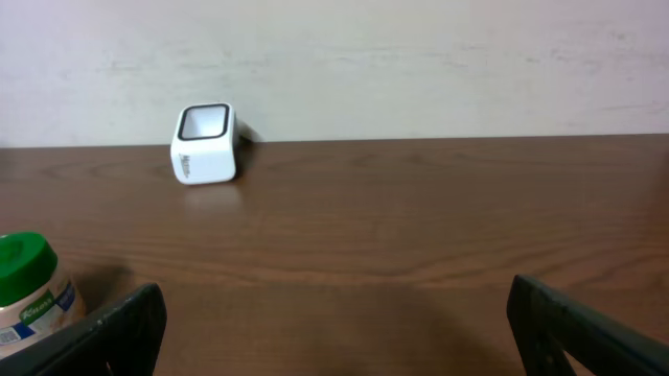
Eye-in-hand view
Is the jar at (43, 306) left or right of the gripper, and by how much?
Left 22.5 cm.

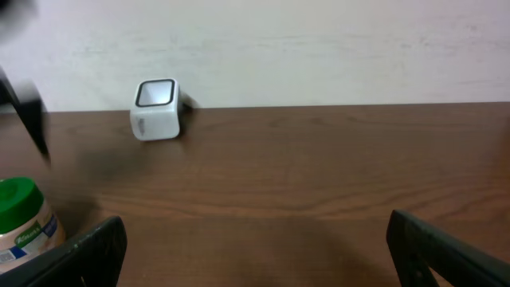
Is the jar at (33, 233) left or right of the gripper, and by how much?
Left 22.5 cm.

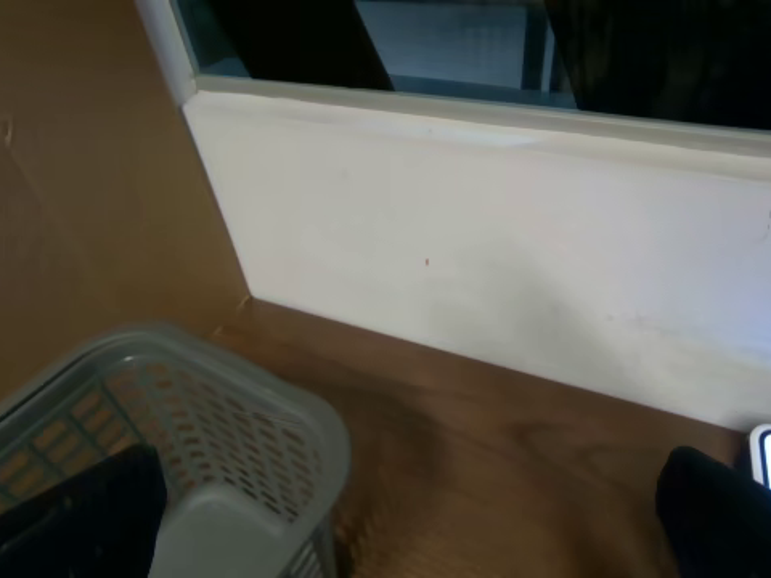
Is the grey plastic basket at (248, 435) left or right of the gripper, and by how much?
Left 15.4 cm.

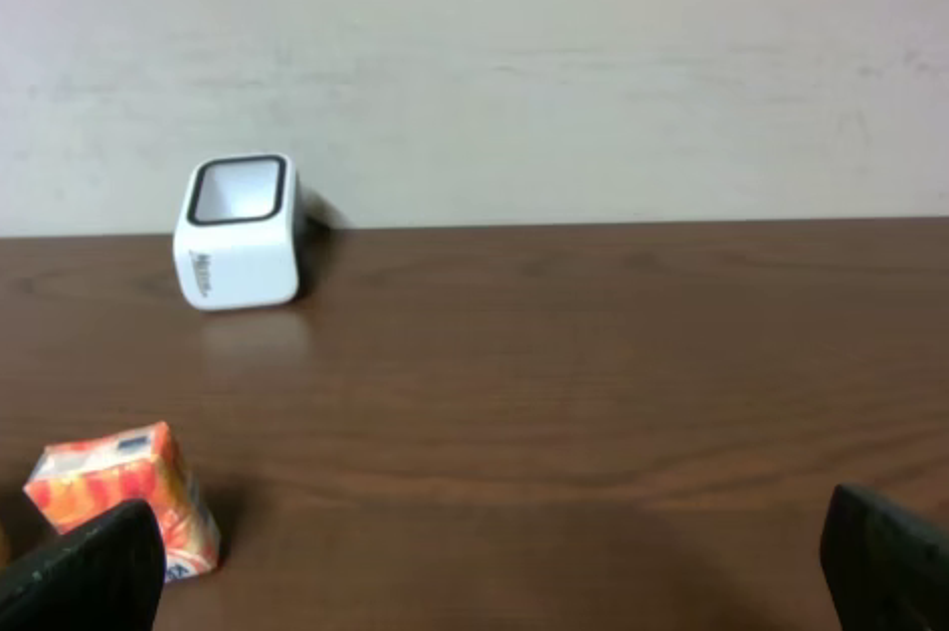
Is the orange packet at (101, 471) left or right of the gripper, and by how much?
Left 15.0 cm.

